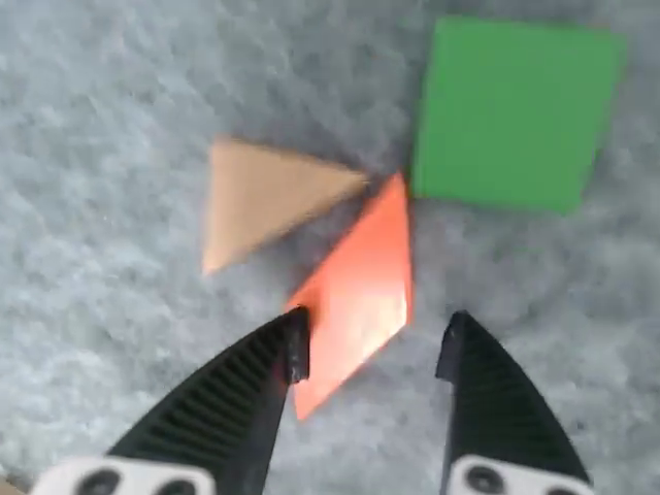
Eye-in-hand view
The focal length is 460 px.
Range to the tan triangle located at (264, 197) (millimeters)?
116 mm
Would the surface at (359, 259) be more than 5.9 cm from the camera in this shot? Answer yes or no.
yes
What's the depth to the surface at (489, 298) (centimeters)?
12.5 cm
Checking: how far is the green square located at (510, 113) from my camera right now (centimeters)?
10.1 cm
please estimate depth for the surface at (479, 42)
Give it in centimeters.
9.8 cm
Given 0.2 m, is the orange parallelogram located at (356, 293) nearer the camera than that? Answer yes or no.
yes
